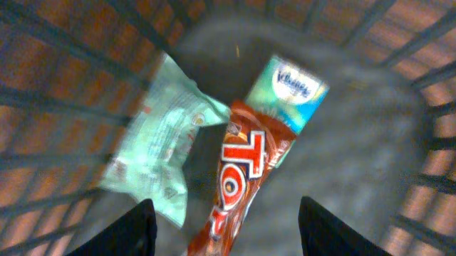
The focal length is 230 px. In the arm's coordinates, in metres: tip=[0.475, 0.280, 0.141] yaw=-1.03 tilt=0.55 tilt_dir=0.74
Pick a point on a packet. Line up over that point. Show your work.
Packet: at (143, 173)
Going straight down, the gripper lands at: (239, 184)
Gap right in the image ≈ -0.073 m
Gap up in the image ≈ 0.005 m
Image right, in the arm's axes = (cos(yaw), sin(yaw)) = (cos(-1.03), sin(-1.03)) = (0.515, -0.857)
Image up, in the arm's axes = (-sin(yaw), cos(yaw)) = (0.857, 0.515)
Move = gap right × image right + gap up × image up = -0.073 × (0.515, -0.857) + 0.005 × (0.857, 0.515) = (-0.033, 0.065) m
Target = tip + move = (0.475, 0.280) + (-0.033, 0.065) = (0.442, 0.345) m
Distance to move = √((-0.033)² + 0.065²) = 0.073 m
Lined up to begin with (within 0.02 m)? 0.073 ≥ 0.02, so no
